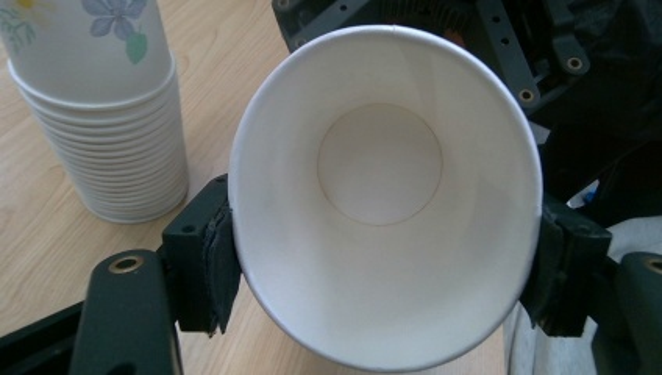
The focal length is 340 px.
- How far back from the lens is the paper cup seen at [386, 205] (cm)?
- 11.4 centimeters from the camera.
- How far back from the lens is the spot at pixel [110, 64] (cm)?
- 14.6 centimeters from the camera.
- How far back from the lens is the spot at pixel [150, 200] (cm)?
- 22.1 centimeters from the camera.
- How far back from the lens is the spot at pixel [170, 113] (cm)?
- 19.1 centimeters from the camera.
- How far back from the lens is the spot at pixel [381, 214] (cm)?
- 11.5 centimeters from the camera.
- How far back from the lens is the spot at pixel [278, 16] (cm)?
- 14.2 centimeters from the camera.
